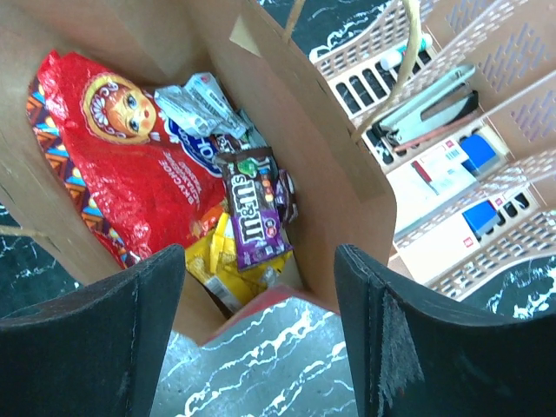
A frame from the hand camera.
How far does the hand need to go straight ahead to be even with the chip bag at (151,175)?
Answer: Around 0.131 m.
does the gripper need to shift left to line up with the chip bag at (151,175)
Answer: Yes.
